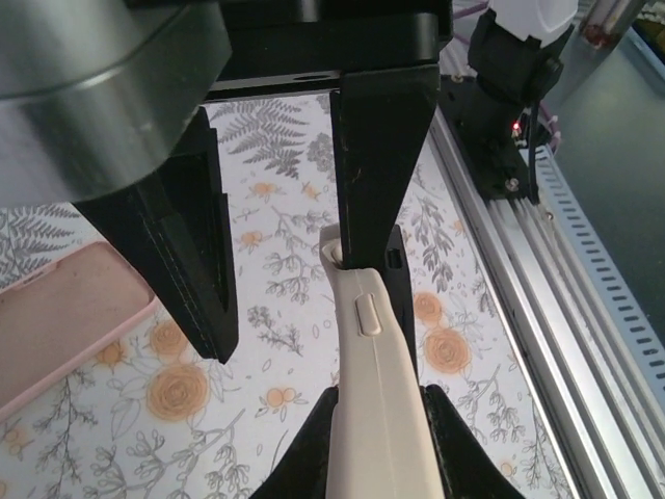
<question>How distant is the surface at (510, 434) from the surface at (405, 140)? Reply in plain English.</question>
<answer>About 12 inches apart.</answer>
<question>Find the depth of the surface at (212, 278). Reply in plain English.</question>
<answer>Roughly 5 inches.</answer>
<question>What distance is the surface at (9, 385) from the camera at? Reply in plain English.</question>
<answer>About 12 inches from the camera.</answer>
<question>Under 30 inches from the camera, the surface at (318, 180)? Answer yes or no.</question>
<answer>Yes</answer>
